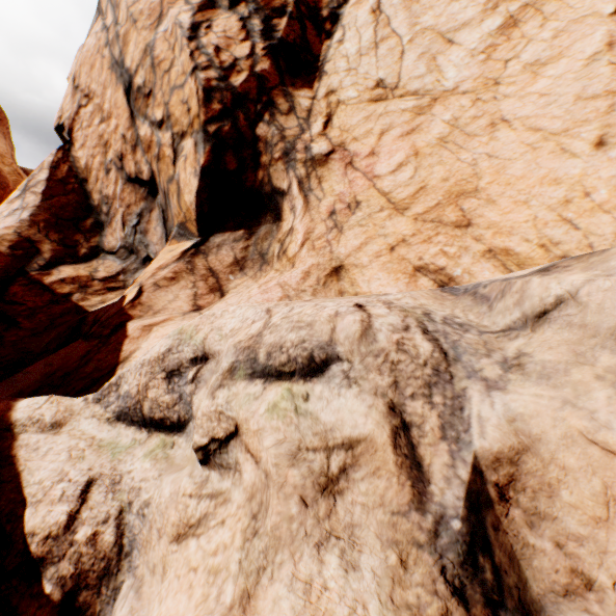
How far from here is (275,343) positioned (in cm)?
336

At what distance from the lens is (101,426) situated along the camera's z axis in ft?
17.5

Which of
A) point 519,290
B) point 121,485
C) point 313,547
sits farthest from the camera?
point 121,485

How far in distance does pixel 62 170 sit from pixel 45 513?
18077mm

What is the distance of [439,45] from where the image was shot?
1086 cm

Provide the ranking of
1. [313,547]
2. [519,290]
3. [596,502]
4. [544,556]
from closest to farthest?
[596,502]
[544,556]
[313,547]
[519,290]

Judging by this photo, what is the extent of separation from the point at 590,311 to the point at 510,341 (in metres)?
0.58

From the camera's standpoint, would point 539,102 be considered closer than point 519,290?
No

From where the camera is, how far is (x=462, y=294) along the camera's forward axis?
10.9 ft

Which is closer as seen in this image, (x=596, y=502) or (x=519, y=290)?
(x=596, y=502)

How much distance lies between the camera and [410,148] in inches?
370

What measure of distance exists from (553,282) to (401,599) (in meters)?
2.26

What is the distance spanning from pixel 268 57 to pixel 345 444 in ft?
44.6

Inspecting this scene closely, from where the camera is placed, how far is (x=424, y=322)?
2.83 m

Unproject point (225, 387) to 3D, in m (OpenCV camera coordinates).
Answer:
(-0.92, 0.90, 3.72)

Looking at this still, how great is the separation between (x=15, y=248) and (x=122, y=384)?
1286cm

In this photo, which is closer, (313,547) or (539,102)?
(313,547)

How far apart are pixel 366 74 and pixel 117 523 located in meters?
13.7

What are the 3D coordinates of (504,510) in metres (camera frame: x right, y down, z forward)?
(1.23, 1.27, 2.11)

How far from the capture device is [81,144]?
16.7 metres

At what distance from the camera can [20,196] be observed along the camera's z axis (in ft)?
50.9

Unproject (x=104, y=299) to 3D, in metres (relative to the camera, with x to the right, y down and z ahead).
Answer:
(-8.62, -0.35, 13.97)

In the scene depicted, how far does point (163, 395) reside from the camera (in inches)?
196
